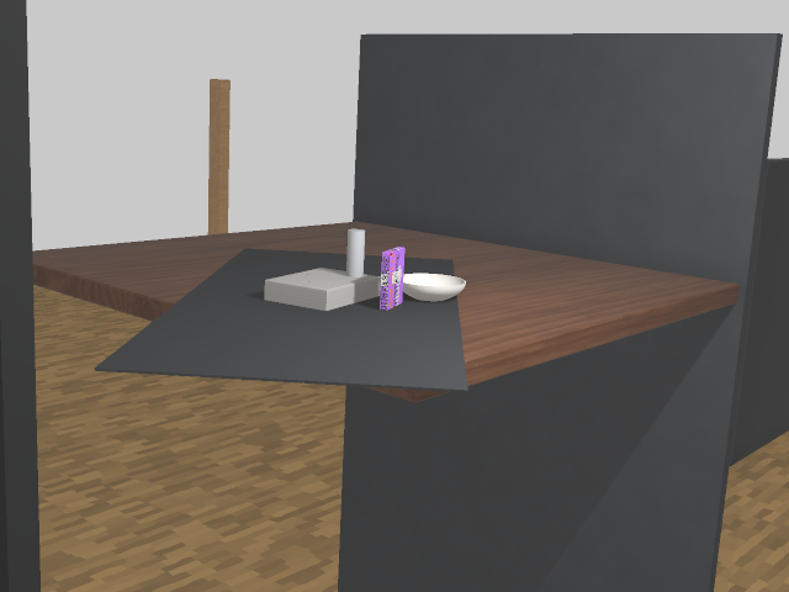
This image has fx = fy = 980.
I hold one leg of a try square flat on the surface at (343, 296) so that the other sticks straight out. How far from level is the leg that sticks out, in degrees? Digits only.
0
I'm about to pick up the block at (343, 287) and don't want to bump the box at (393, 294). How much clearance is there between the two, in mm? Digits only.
33
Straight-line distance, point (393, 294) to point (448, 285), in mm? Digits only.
115
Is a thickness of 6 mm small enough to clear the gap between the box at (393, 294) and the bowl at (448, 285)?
Yep
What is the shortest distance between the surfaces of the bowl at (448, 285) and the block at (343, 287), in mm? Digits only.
17
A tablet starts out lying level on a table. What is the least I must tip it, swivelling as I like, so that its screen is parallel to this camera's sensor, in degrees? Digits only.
79
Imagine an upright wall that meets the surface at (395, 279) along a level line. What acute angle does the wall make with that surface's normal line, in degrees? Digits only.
90
